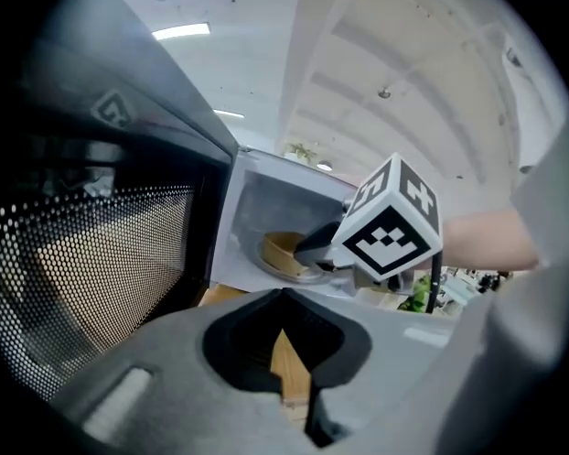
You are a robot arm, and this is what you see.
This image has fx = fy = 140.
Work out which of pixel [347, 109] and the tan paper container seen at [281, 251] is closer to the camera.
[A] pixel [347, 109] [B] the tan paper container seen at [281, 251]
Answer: [B]
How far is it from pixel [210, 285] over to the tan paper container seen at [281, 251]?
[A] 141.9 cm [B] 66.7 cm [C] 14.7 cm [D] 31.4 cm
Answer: [C]
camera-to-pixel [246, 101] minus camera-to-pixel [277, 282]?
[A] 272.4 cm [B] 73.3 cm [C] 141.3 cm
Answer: [A]
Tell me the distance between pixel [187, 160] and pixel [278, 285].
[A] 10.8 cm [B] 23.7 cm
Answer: [B]
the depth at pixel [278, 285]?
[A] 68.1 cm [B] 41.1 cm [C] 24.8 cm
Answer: [C]
